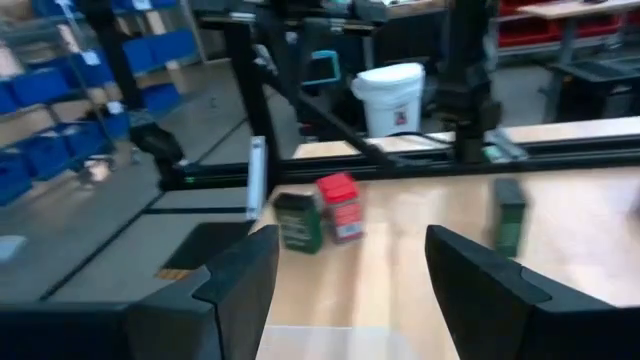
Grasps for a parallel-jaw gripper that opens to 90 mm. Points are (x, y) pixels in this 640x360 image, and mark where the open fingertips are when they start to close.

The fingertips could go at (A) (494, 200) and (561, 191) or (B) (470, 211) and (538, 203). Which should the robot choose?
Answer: B

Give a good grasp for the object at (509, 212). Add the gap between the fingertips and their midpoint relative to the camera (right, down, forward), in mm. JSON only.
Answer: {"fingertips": [[482, 211], [530, 210]], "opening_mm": 53, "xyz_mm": [219, 36, 384]}

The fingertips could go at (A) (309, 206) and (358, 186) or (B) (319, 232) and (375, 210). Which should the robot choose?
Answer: A

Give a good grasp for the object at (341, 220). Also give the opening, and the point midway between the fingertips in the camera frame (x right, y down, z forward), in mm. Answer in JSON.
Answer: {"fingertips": [[313, 200], [369, 205]], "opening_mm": 86, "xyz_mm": [26, 31, 462]}

